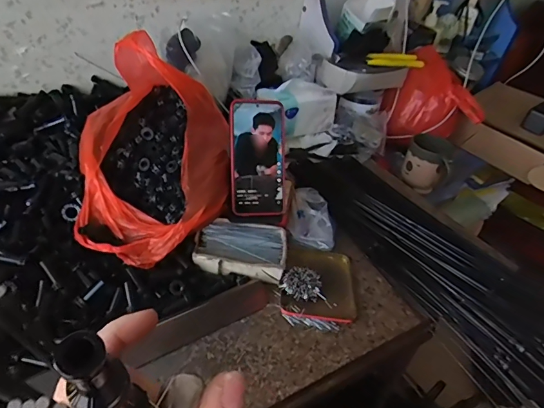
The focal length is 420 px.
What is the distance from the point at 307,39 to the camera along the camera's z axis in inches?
37.45

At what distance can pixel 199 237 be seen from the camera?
0.596m

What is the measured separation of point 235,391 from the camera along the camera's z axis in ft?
0.546

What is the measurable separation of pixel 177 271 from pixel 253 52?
0.504m

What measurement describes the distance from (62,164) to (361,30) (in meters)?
0.727

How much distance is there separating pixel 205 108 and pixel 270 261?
25.0 centimetres

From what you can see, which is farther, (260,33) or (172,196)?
(260,33)

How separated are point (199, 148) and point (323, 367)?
333 millimetres

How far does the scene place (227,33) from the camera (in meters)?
0.814

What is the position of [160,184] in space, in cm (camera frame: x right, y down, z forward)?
(-15.9, -2.7, 58.4)

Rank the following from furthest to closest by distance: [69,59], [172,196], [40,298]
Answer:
[69,59] > [172,196] > [40,298]

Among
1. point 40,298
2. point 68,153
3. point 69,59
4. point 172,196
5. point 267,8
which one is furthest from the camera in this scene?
point 267,8

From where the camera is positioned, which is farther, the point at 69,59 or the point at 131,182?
the point at 69,59

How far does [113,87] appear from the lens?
0.809 metres

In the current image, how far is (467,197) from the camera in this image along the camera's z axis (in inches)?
45.33

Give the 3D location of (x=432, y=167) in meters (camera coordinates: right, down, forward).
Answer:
(0.328, -0.074, 0.877)

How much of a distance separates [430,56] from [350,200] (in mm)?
510

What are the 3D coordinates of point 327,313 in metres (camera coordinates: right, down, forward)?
(0.074, 0.146, 0.559)

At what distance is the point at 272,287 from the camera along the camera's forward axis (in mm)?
580

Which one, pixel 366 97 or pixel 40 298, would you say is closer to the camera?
pixel 40 298

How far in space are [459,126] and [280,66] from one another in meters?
0.441

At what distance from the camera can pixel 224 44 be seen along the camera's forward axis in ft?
2.683

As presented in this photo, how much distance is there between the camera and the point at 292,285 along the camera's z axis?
22.47 inches
